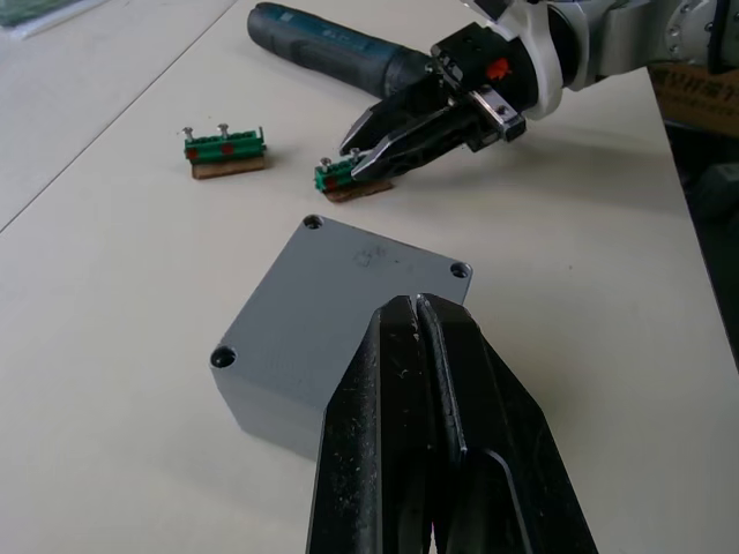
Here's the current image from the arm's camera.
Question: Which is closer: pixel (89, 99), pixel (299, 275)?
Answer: pixel (299, 275)

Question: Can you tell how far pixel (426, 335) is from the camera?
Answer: approx. 7.8 centimetres

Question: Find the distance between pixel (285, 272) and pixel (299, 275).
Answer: approx. 0.5 centimetres

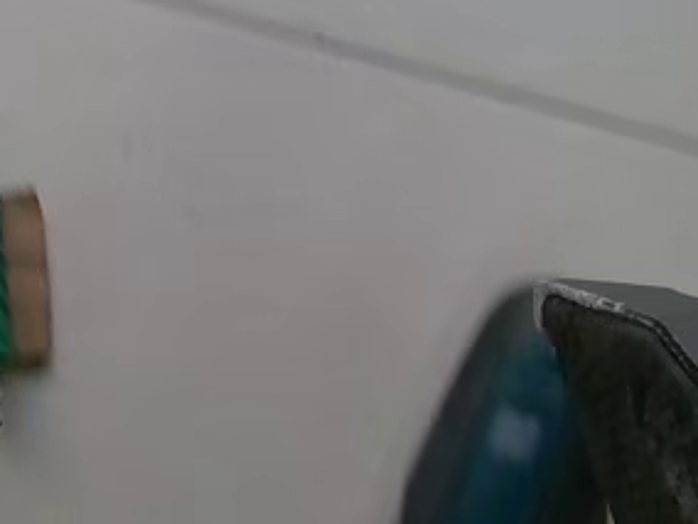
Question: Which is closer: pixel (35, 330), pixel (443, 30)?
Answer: pixel (35, 330)

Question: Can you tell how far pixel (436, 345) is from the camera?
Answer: approx. 20.0 centimetres

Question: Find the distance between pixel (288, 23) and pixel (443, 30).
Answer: approx. 3.6 centimetres

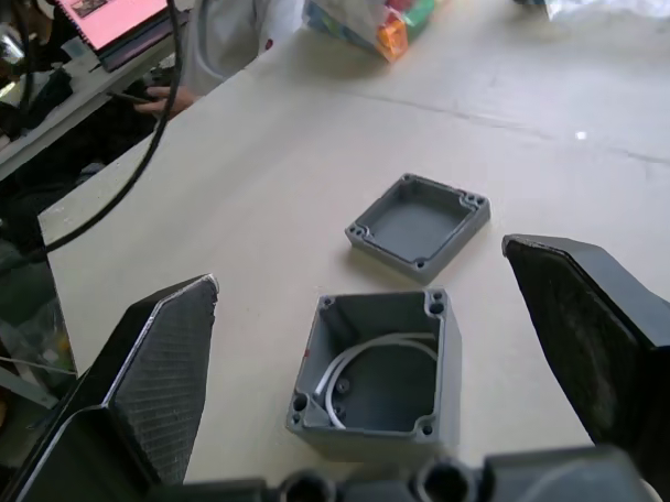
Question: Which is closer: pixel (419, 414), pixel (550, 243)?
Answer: pixel (550, 243)

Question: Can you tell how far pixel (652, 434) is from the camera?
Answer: approx. 6.2 centimetres

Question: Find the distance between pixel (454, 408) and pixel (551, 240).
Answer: approx. 12.6 centimetres

